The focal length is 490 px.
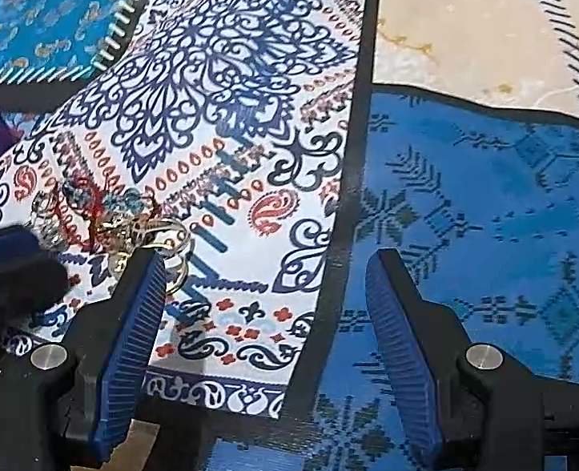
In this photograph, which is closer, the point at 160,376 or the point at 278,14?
the point at 160,376

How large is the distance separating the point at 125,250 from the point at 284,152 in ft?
0.213

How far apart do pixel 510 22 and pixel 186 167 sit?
17.6 centimetres

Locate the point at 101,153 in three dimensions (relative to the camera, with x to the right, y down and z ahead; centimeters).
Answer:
(-7.5, -3.1, 18.6)

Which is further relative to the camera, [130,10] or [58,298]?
[130,10]

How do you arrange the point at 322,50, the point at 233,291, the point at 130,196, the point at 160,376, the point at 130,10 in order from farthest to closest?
the point at 130,10 > the point at 322,50 > the point at 130,196 > the point at 233,291 > the point at 160,376

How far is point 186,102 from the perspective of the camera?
0.185m

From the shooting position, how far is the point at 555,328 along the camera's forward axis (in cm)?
11.8

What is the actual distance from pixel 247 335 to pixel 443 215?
0.071 m

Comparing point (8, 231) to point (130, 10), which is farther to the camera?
point (130, 10)

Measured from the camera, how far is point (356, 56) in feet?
0.649

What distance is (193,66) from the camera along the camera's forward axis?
0.193m

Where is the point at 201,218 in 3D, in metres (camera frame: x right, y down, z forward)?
(-0.030, -0.006, 0.165)

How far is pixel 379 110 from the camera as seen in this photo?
174 millimetres

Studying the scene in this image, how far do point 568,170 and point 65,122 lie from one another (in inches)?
8.04

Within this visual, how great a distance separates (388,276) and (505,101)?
0.117 meters

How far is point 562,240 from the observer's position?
0.454 ft

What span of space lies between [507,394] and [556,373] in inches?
2.05

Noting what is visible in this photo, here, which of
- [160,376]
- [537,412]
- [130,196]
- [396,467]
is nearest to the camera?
[537,412]

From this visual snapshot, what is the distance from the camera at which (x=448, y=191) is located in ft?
0.513

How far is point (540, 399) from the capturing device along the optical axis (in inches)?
2.81

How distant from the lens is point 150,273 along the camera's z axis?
0.364 ft

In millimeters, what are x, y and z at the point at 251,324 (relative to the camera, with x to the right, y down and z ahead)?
(-10, 25, 136)
